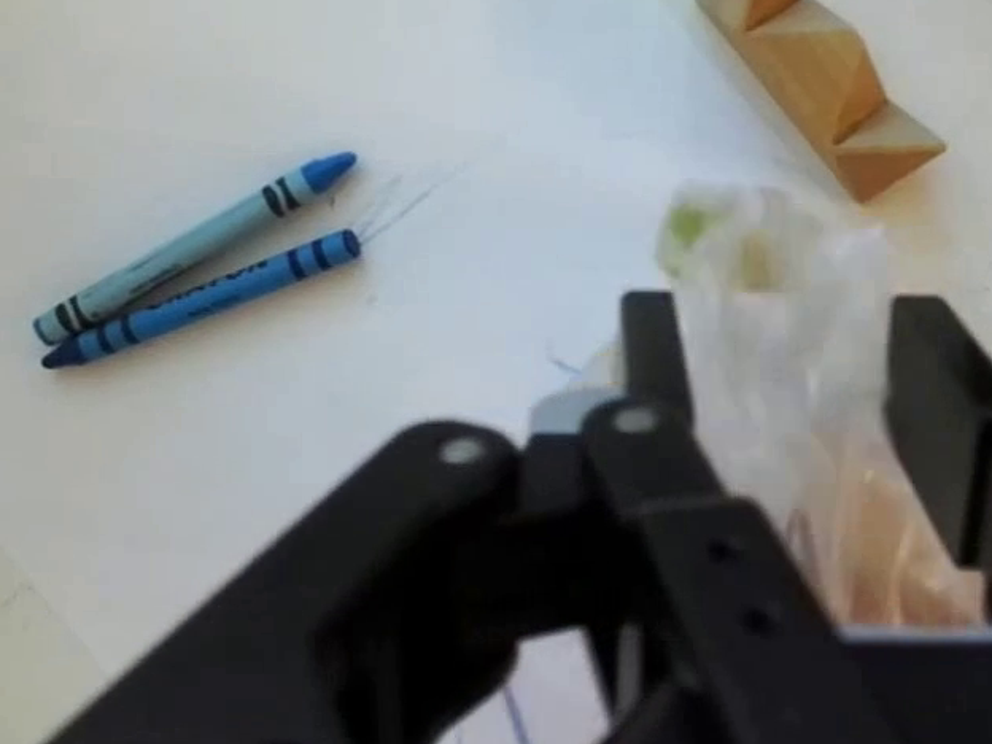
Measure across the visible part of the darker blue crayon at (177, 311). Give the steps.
Actual size ≈ 8.5 cm
Edge pixels: (45, 364), (359, 240)
Size in the image = √((359 - 45)² + (364 - 240)²) = 338 px
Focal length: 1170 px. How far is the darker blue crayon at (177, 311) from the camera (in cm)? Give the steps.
Distance = focal length × actual size / size in the image = 1170 × 8.5 / 338 = 29.4 cm
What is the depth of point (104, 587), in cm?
30.0
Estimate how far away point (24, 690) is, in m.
0.303
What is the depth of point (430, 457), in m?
0.118
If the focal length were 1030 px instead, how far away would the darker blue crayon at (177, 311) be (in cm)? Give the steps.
Distance = focal length × actual size / size in the image = 1030 × 8.5 / 338 = 25.9 cm
